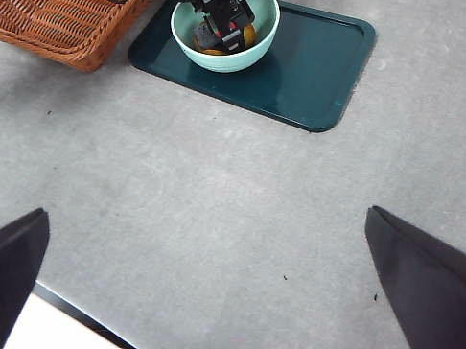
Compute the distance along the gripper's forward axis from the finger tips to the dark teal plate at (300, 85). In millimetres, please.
355 mm
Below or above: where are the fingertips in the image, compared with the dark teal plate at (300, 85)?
below
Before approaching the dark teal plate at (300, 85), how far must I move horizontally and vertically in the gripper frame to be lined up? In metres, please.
0.103 m right, 0.068 m down
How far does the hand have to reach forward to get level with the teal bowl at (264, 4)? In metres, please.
0.397 m
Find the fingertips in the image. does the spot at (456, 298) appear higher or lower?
lower
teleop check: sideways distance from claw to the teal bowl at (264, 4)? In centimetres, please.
6.4 cm right
